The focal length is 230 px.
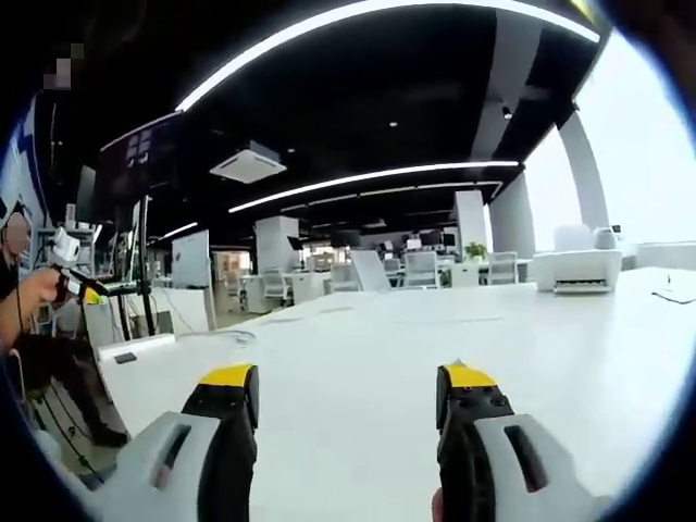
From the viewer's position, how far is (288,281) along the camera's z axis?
4.166 metres

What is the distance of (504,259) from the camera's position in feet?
8.650

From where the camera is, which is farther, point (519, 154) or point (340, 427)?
point (519, 154)

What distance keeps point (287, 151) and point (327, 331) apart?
353.2 centimetres

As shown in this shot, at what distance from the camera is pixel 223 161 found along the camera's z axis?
9.178 ft

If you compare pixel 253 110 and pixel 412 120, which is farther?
pixel 412 120

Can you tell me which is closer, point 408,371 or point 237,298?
point 408,371

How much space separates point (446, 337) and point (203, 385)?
1.445 feet

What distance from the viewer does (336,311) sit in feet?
2.545

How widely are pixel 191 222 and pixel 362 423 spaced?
5872 millimetres

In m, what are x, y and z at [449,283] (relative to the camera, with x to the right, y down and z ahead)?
(1.459, 0.266, 3.031)

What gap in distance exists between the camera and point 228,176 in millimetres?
3298

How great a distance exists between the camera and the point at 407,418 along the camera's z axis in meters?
0.190

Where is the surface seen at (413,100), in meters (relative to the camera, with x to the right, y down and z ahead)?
(0.813, -2.011, 2.187)

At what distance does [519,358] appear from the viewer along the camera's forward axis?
0.256m

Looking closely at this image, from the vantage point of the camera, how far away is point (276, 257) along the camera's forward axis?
5.226 meters

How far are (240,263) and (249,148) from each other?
3.205 metres
